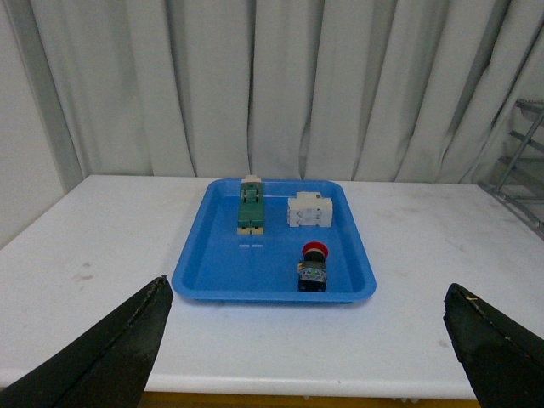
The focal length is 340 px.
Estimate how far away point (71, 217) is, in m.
0.614
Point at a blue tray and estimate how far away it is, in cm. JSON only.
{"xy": [223, 265], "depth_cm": 50.6}
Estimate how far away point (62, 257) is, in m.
0.515
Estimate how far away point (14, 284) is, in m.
0.466
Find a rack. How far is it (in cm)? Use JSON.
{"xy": [529, 187], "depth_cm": 64.6}
